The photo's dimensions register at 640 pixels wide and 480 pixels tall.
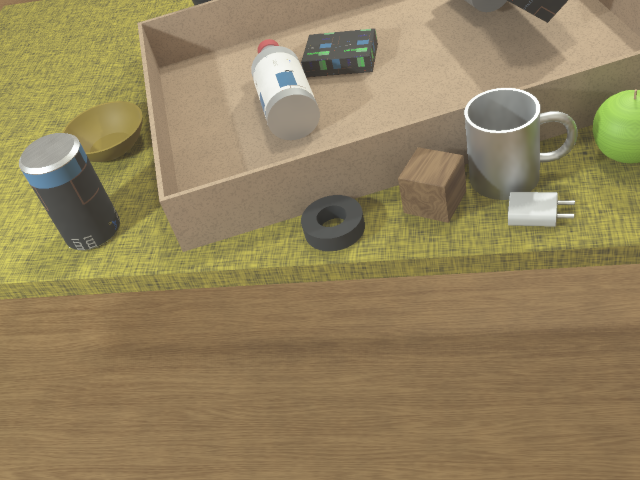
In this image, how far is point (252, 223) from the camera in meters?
0.83

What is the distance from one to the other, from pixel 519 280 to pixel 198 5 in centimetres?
101.3

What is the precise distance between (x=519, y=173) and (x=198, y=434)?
108.7 centimetres

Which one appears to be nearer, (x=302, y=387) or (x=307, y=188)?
(x=307, y=188)

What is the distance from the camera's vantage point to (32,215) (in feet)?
3.07

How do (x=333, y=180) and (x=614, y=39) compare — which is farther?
(x=614, y=39)

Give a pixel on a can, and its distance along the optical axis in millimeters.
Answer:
[70,190], 808 millimeters

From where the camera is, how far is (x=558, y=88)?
80.6cm

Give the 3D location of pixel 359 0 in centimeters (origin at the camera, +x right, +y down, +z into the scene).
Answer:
(5.7, -34.8, 112.1)

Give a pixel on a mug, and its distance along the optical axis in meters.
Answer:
(512, 149), 0.749 meters

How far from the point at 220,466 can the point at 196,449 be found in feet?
0.24

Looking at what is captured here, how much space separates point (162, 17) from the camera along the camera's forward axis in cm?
107.0

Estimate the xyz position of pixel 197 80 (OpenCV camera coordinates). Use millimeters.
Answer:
(-170, -222, 1073)

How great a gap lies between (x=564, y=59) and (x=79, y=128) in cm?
62.0

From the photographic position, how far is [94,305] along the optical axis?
196.8 cm

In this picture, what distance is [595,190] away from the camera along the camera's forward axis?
2.559 feet

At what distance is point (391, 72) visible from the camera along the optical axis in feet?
3.26

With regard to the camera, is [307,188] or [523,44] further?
[523,44]

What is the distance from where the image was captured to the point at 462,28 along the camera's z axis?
1033 millimetres
